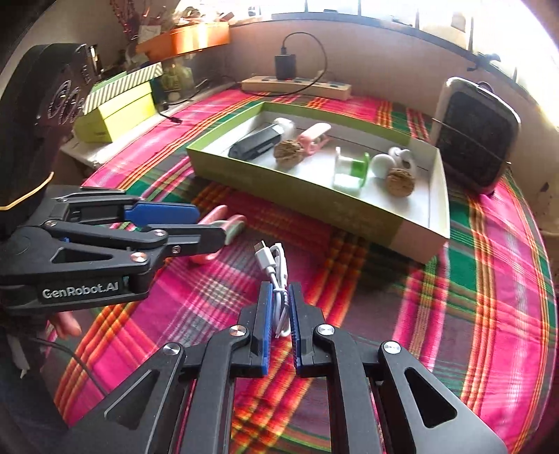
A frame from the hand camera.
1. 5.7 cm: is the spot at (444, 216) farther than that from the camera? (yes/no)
yes
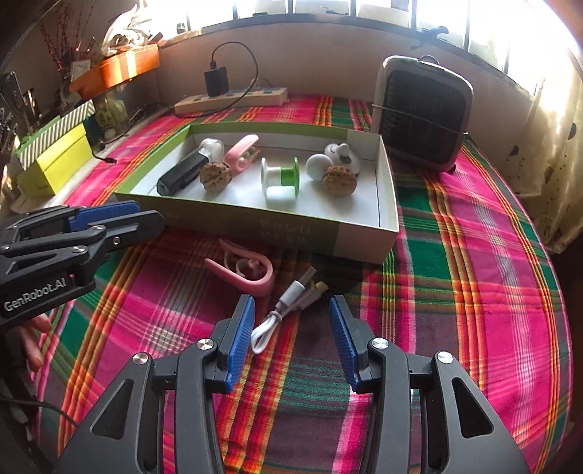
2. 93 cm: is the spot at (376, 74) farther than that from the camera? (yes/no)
no
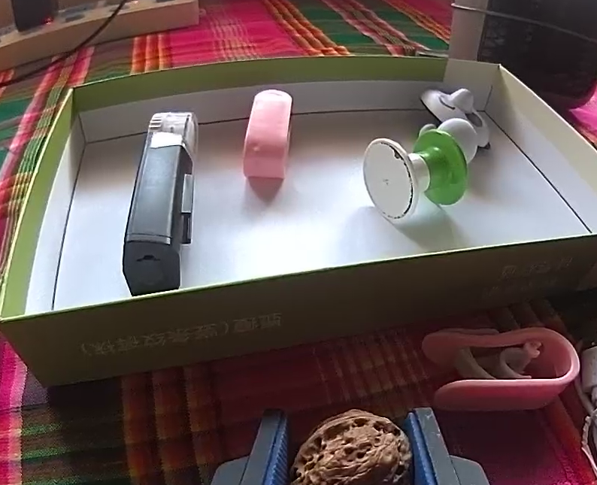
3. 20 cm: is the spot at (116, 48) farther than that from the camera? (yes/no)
yes
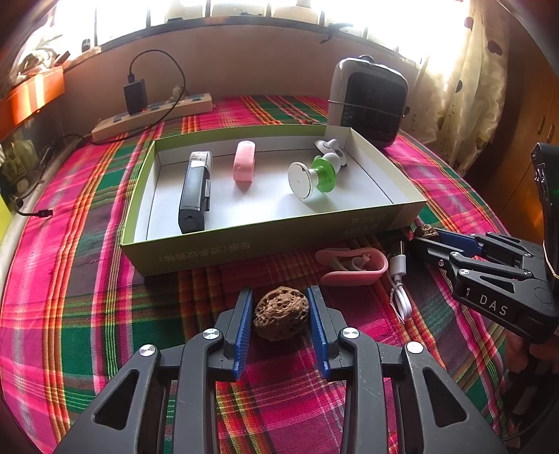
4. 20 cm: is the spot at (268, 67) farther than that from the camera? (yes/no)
yes
